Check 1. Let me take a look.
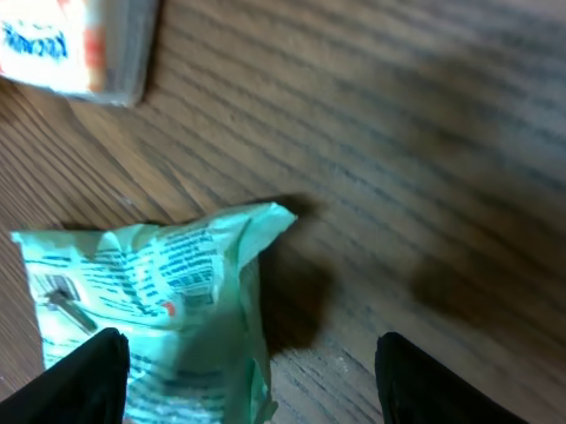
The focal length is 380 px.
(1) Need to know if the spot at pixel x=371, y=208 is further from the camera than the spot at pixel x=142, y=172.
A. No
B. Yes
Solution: A
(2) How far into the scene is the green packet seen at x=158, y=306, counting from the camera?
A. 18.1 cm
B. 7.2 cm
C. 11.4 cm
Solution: C
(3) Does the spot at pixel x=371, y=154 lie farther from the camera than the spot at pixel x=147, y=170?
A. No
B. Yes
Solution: A
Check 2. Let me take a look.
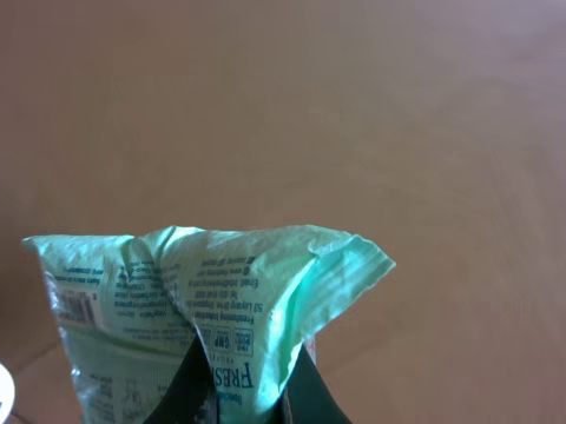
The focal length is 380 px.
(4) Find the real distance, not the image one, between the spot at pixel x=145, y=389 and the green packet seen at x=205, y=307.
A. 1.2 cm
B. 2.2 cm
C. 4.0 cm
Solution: C
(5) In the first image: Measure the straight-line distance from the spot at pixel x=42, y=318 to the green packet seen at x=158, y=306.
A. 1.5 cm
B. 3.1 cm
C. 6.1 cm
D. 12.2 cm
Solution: C
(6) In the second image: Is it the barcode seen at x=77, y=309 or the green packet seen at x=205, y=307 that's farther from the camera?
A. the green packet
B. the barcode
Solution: B
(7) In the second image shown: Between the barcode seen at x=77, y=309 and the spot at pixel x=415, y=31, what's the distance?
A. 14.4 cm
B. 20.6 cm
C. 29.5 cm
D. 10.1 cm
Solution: B
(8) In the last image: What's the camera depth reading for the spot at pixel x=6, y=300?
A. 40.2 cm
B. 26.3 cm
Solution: B
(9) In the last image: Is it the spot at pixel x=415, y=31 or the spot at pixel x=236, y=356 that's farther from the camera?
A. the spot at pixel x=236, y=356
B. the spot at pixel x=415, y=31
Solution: B
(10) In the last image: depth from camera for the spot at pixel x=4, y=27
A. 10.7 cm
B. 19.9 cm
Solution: B
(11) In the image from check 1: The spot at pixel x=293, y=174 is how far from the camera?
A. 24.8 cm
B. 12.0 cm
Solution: B
